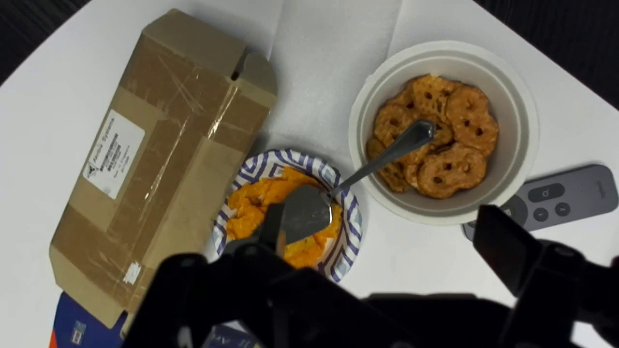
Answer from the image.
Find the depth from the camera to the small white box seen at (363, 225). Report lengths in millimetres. not in frame
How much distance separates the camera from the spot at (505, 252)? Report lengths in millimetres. 135
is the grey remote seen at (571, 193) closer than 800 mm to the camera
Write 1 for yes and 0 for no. 1
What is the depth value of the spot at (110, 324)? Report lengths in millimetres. 364
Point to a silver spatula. (307, 214)
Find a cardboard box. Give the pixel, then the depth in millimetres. (160, 160), 337 mm
